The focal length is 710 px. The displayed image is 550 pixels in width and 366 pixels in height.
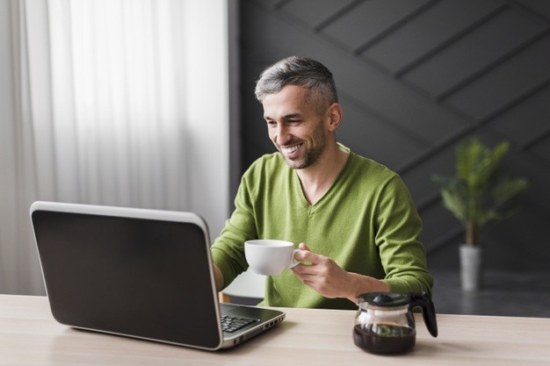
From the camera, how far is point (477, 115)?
15.8ft

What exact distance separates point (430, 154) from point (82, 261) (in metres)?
3.82

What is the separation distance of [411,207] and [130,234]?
85 centimetres

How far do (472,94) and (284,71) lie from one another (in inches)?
127

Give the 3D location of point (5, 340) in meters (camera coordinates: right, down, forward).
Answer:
(-0.52, 0.30, 1.36)

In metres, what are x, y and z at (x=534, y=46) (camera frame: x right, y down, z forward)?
(1.73, -0.91, 4.72)

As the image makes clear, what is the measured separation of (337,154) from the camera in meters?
1.97

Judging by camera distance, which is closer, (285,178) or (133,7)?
(285,178)

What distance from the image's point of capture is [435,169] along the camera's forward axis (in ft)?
16.0

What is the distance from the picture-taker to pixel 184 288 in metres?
1.24

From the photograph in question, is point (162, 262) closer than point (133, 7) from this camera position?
Yes

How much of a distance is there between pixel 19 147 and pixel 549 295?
3.16 metres

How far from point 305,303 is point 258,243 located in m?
0.51

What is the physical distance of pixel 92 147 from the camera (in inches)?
138

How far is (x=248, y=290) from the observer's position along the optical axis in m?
2.10

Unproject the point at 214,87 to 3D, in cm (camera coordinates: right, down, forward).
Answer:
(-32, -52, 381)

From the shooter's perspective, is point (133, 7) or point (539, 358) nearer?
point (539, 358)

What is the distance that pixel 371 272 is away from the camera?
191 centimetres

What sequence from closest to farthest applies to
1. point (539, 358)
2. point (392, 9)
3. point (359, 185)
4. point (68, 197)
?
1. point (539, 358)
2. point (359, 185)
3. point (68, 197)
4. point (392, 9)

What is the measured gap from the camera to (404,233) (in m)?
1.80

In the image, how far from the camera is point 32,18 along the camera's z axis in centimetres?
323

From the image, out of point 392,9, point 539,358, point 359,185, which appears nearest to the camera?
point 539,358

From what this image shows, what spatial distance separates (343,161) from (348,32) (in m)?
2.97
